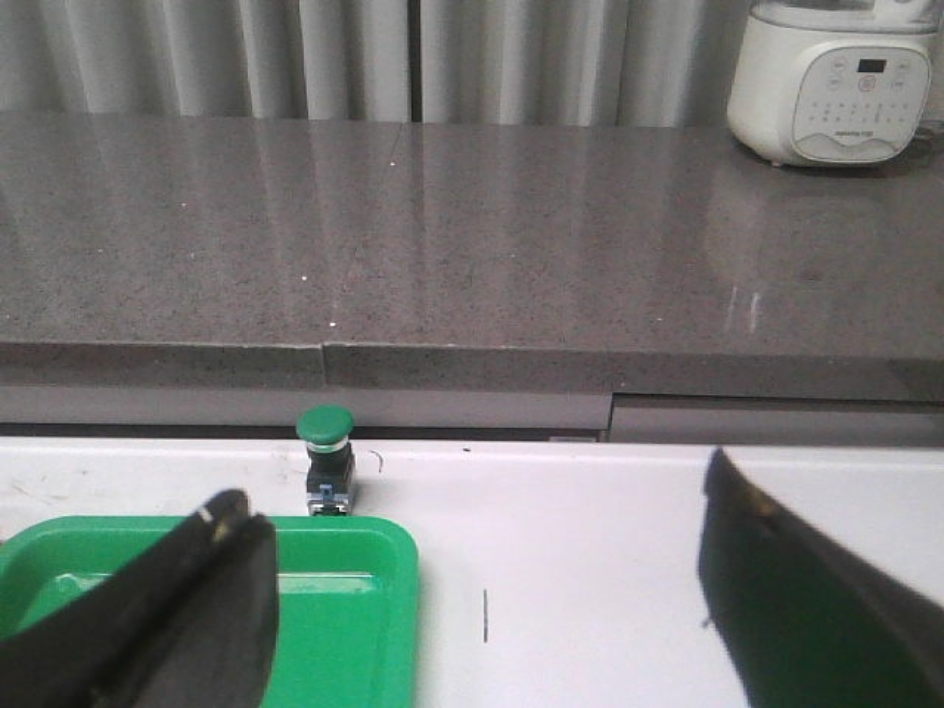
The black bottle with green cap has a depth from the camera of 49.1 centimeters.
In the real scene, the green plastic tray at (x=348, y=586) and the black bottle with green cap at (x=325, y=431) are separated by 10.1 centimeters, point to point.
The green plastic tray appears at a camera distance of 47.0 centimeters.
